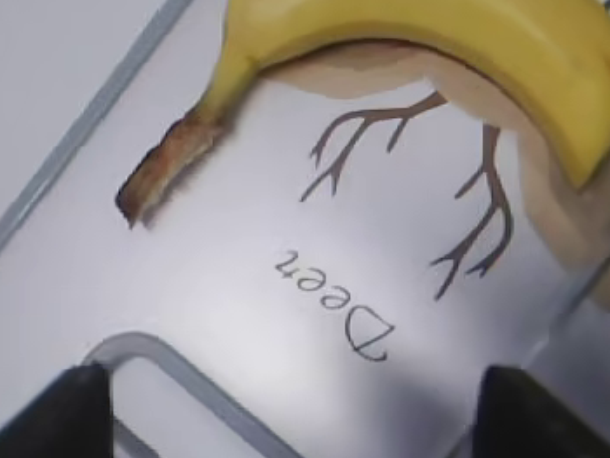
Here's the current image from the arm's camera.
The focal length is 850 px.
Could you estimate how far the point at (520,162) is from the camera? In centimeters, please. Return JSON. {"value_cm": 26.8}
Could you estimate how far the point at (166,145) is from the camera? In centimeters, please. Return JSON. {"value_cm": 27.1}
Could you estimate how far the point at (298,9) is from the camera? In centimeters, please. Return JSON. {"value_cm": 25.7}
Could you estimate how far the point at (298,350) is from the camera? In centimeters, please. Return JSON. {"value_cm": 27.3}
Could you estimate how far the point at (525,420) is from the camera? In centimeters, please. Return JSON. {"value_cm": 10.1}
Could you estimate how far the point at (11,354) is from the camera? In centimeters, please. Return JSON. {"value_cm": 29.0}
